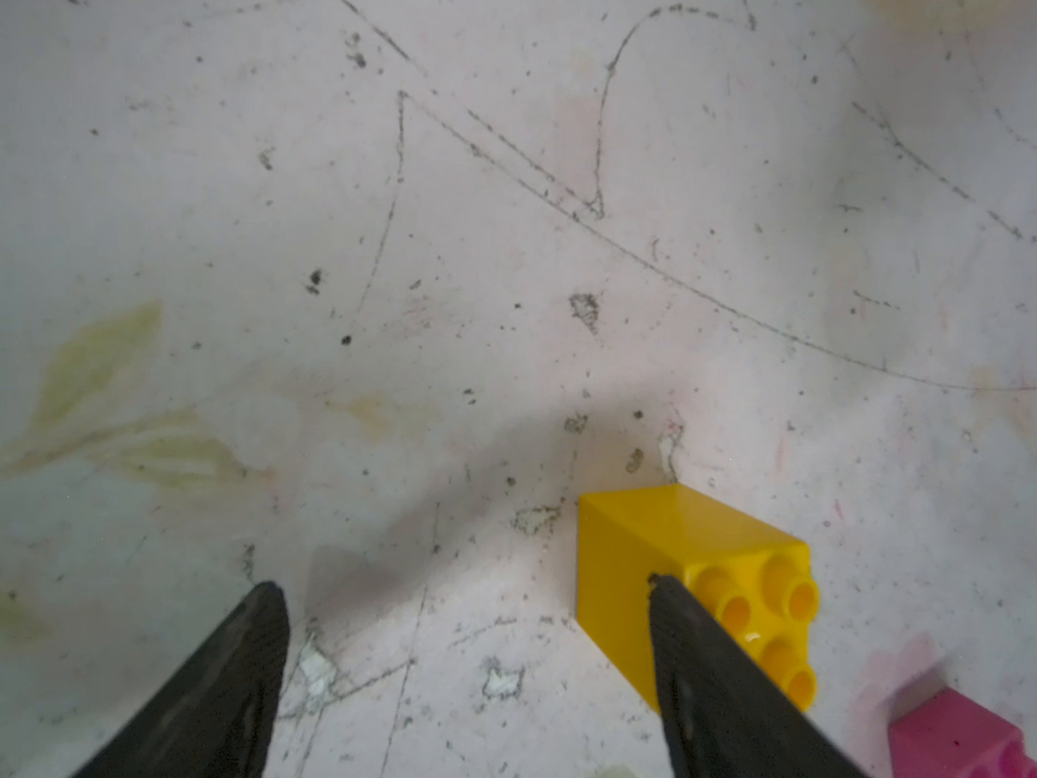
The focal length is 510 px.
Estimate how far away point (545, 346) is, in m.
0.126
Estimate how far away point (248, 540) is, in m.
0.106
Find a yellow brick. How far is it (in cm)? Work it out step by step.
Location: (645, 531)
Edges: (577, 597), (818, 597)
Size in the image = 818 − 577 = 241 px
Physical size ≈ 5.1 cm
Depth = focal length × physical size / size in the image = 510 × 5.1 / 241 = 10.8 cm
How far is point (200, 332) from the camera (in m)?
0.102
